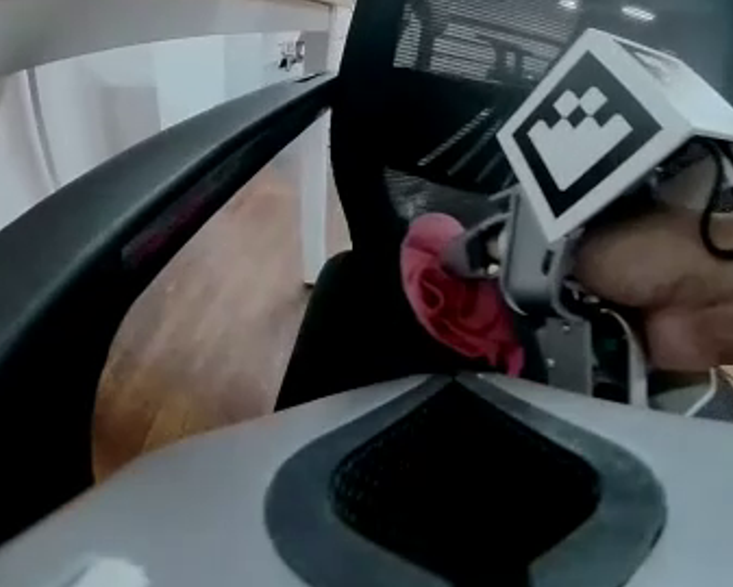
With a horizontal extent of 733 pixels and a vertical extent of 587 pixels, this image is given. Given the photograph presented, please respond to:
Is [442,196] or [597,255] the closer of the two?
[597,255]

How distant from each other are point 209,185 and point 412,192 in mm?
239

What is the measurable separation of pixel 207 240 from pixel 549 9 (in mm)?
1195

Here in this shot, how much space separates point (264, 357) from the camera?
84.1 centimetres

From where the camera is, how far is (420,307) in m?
0.226

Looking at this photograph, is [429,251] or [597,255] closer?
[597,255]

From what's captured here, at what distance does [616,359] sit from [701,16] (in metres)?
0.439

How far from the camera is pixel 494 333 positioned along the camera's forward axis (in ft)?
0.697

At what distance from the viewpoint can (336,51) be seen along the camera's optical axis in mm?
561

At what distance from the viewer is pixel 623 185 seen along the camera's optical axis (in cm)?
7.7

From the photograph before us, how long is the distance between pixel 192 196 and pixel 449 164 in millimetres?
250

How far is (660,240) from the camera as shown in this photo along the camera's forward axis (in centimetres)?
8.6

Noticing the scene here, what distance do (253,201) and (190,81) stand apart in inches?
22.74

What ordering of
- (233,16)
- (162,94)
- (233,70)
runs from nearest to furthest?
(233,16), (162,94), (233,70)

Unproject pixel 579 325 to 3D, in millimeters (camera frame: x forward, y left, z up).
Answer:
(124, -90, -17)

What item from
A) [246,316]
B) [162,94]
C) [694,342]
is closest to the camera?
[694,342]

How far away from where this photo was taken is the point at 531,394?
0.299 ft

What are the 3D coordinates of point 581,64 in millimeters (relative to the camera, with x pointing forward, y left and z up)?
(85, -78, 84)

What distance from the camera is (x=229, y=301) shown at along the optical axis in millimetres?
964

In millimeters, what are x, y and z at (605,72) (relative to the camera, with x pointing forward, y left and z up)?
(77, -81, 75)

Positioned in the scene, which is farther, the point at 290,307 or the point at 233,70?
the point at 233,70

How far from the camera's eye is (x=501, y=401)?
0.090 m

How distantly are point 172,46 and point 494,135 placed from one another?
135.0 centimetres
